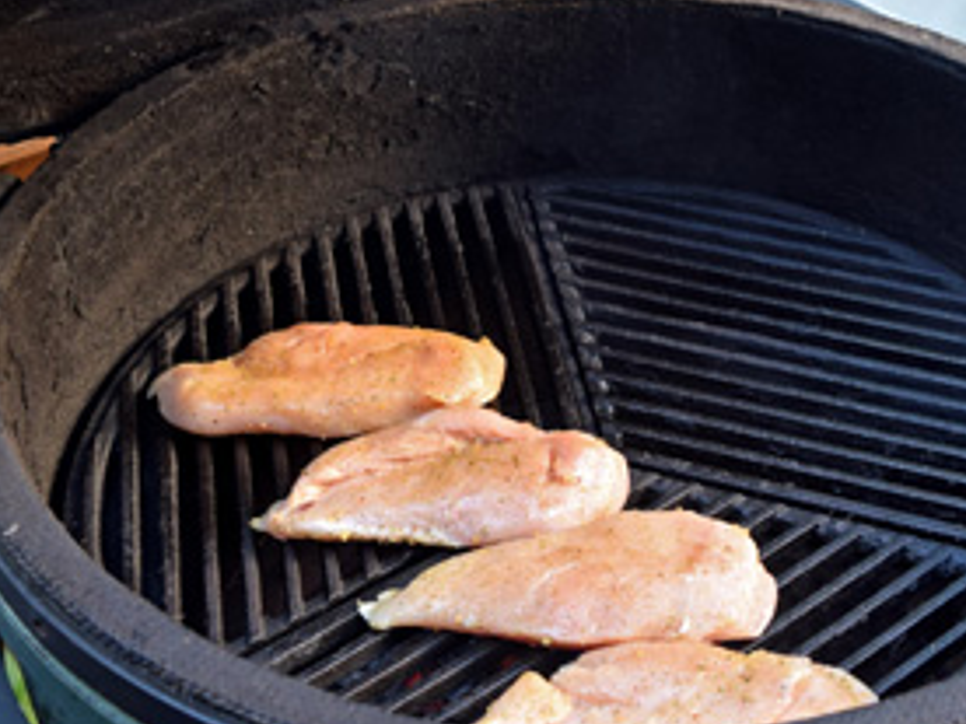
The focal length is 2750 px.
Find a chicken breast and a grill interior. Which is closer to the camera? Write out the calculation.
Chicken breast: pixel (596, 585), depth ≈ 118.6 cm
Grill interior: pixel (705, 410), depth ≈ 137.2 cm
Comparison: 118.6 < 137.2
Answer: chicken breast
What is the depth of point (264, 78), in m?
1.386
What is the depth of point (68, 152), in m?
1.277
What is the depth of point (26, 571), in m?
1.043
